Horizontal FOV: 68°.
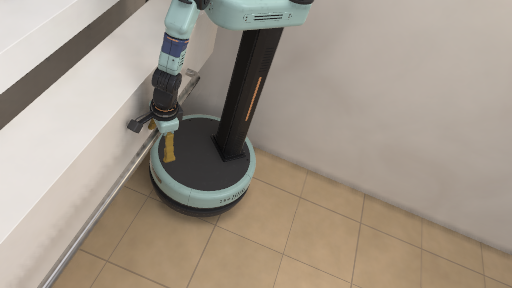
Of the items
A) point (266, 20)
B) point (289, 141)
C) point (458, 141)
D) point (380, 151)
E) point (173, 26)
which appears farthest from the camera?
point (289, 141)

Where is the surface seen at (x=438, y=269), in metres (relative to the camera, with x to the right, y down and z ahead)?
(0.807, 0.555, 1.691)

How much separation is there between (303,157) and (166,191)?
2.261ft

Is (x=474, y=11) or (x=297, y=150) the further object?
(x=297, y=150)

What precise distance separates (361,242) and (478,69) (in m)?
0.842

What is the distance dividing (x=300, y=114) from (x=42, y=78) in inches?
38.58

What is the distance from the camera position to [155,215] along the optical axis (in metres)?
1.526

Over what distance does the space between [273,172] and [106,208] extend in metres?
1.082

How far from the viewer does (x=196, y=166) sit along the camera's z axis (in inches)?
58.16

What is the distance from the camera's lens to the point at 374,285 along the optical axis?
156.7 centimetres

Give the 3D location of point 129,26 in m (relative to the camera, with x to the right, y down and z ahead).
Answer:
(-0.329, -0.306, 0.996)

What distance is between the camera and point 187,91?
3.508 ft

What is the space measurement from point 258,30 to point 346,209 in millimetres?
1014

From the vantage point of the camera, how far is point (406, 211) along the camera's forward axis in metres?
1.856

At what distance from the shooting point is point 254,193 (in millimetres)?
1707

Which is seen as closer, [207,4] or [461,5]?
[207,4]

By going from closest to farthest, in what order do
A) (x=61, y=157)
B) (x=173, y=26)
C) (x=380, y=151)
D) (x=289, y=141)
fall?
1. (x=61, y=157)
2. (x=173, y=26)
3. (x=380, y=151)
4. (x=289, y=141)

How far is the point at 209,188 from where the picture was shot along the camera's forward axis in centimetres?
142.9

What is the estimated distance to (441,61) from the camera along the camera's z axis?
128.9cm

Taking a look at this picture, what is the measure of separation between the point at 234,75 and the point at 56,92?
2.016ft

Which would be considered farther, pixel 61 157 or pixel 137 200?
pixel 137 200

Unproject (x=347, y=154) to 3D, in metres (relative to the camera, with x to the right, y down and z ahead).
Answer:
(0.412, 0.047, 1.720)

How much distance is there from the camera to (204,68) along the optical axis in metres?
1.632
